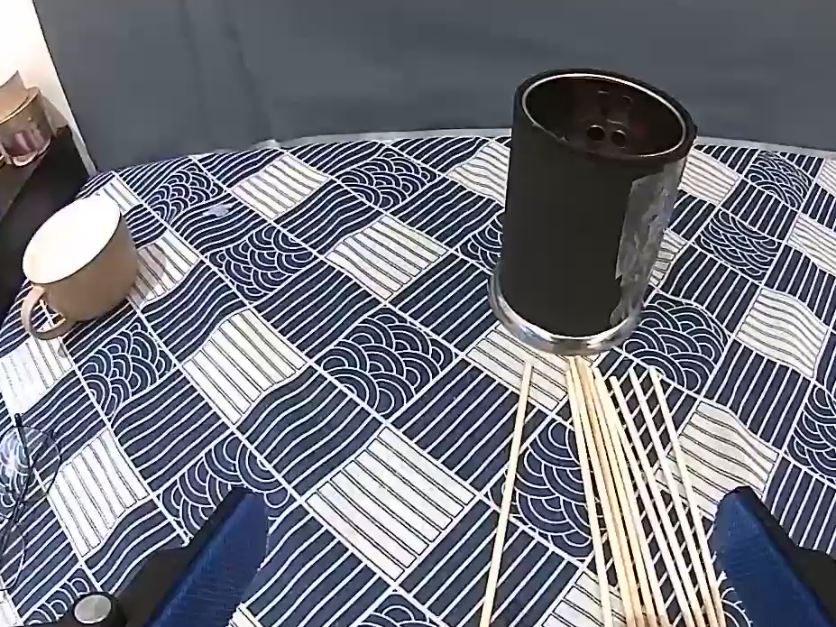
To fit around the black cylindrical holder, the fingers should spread 3.8 inches.
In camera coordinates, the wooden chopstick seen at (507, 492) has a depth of 12.6 inches.
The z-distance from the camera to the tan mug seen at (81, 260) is 13.3 inches.
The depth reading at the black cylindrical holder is 13.3 inches.
